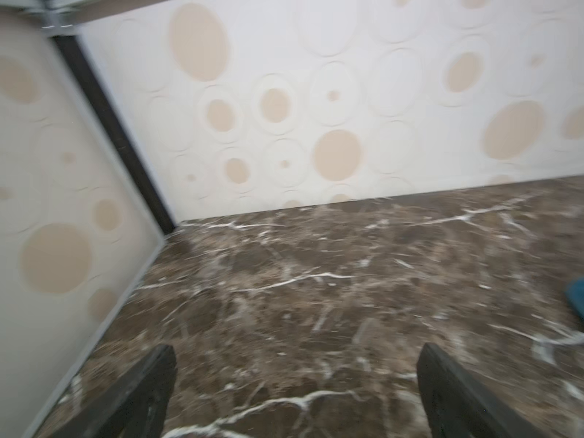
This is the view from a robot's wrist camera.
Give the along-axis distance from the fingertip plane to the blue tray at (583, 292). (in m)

0.167

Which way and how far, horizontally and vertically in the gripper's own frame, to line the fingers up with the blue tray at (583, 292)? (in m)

right by 0.354 / down by 0.125

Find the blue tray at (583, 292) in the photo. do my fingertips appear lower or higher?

lower

